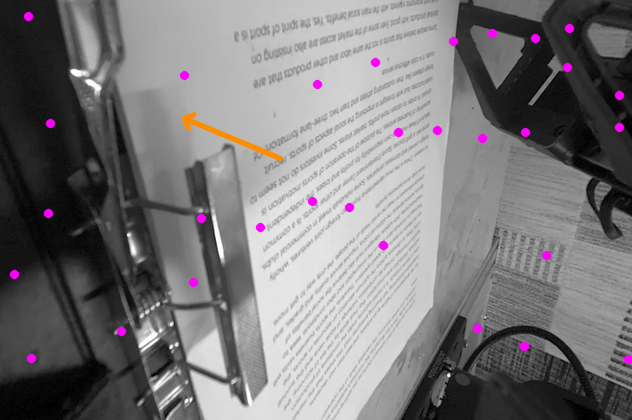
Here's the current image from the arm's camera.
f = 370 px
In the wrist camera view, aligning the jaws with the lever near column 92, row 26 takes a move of 1.6 inches to the left and 3.2 inches up.
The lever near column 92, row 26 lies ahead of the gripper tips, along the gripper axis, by 0.6 inches.
